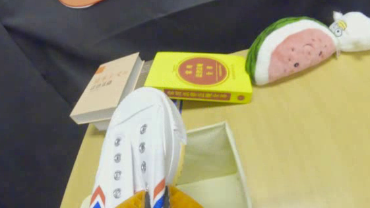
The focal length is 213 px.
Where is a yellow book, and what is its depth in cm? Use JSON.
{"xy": [200, 76], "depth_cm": 51.5}
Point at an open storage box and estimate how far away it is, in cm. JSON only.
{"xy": [221, 169], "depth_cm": 33.5}
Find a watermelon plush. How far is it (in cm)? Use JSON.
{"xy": [298, 47], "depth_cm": 43.2}
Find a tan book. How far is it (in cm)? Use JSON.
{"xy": [106, 92], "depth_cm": 55.1}
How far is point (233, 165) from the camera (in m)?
0.324
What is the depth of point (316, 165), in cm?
30.0
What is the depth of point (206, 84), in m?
0.494
